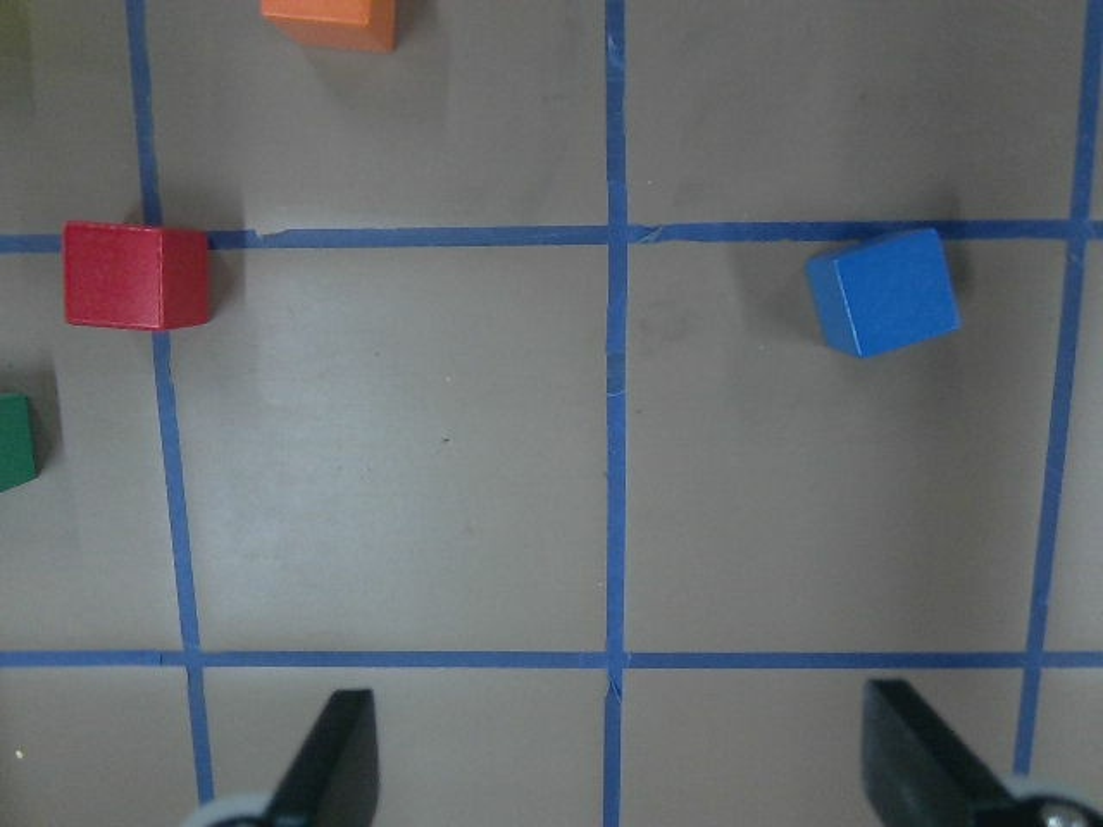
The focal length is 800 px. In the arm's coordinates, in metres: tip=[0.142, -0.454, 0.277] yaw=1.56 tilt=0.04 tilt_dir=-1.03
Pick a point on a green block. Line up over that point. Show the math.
Green block: pixel (18, 447)
Spot straight below the gripper: (596, 460)
Offset right in the picture ≈ -0.314 m
Offset up in the picture ≈ 0.014 m
Picture right, in the arm's axes = (cos(yaw), sin(yaw)) = (cos(1.56), sin(1.56)) = (0.011, 1.000)
Picture up, in the arm's axes = (-sin(yaw), cos(yaw)) = (-1.000, 0.011)
Move = offset right × picture right + offset up × picture up = -0.314 × (0.011, 1.000) + 0.014 × (-1.000, 0.011) = (-0.017, -0.314) m
New position = tip + move = (0.142, -0.454) + (-0.017, -0.314) = (0.125, -0.768) m
Distance to move = √((-0.017)² + (-0.314)²) = 0.314 m
Already lined up (within 0.02 m)? 0.314 ≥ 0.02, so no
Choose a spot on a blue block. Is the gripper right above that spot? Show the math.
Blue block: pixel (883, 292)
Spot straight below the gripper: (596, 460)
Offset right in the picture ≈ 0.133 m
Offset up in the picture ≈ 0.088 m
Picture right, in the arm's axes = (cos(yaw), sin(yaw)) = (cos(1.56), sin(1.56)) = (0.011, 1.000)
Picture up, in the arm's axes = (-sin(yaw), cos(yaw)) = (-1.000, 0.011)
Move = offset right × picture right + offset up × picture up = 0.133 × (0.011, 1.000) + 0.088 × (-1.000, 0.011) = (-0.087, 0.134) m
New position = tip + move = (0.142, -0.454) + (-0.087, 0.134) = (0.055, -0.320) m
Distance to move = √((-0.087)² + 0.134²) = 0.160 m
Lined up (within 0.02 m)? 0.160 ≥ 0.02, so no
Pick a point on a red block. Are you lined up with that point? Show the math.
Red block: pixel (131, 276)
Spot straight below the gripper: (596, 460)
Offset right in the picture ≈ -0.220 m
Offset up in the picture ≈ 0.102 m
Picture right, in the arm's axes = (cos(yaw), sin(yaw)) = (cos(1.56), sin(1.56)) = (0.011, 1.000)
Picture up, in the arm's axes = (-sin(yaw), cos(yaw)) = (-1.000, 0.011)
Move = offset right × picture right + offset up × picture up = -0.220 × (0.011, 1.000) + 0.102 × (-1.000, 0.011) = (-0.104, -0.219) m
New position = tip + move = (0.142, -0.454) + (-0.104, -0.219) = (0.038, -0.673) m
Distance to move = √((-0.104)² + (-0.219)²) = 0.242 m
Lined up (within 0.02 m)? 0.242 ≥ 0.02, so no
